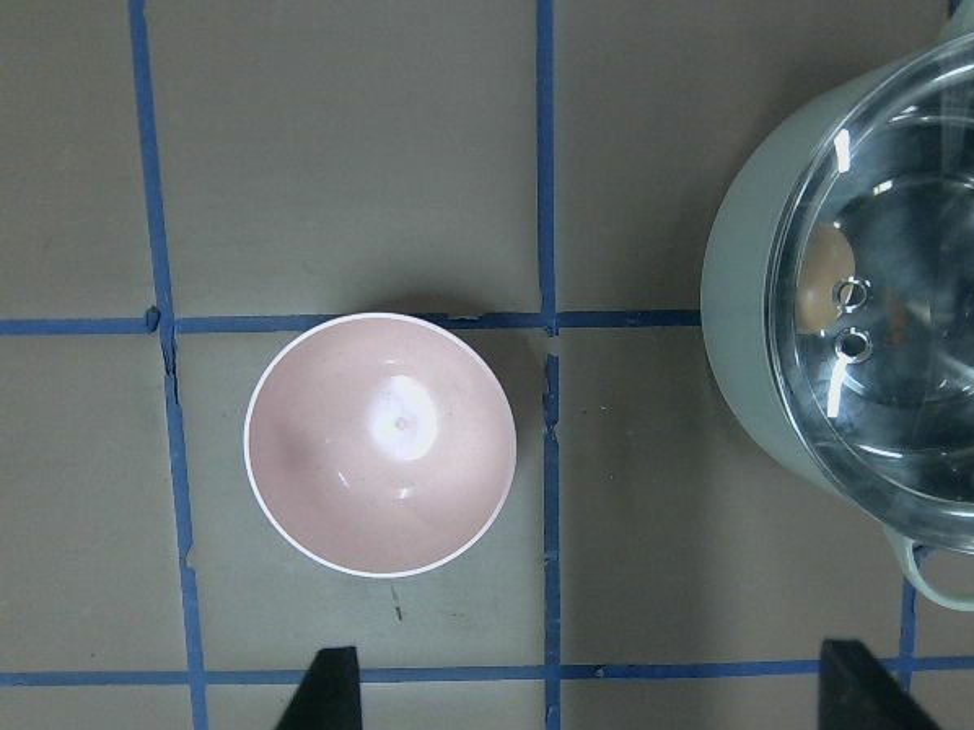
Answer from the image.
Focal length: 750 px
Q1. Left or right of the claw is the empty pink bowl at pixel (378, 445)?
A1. Pretty sure it's left.

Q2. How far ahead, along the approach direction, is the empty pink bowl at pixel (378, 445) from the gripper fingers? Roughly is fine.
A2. 12 in forward.

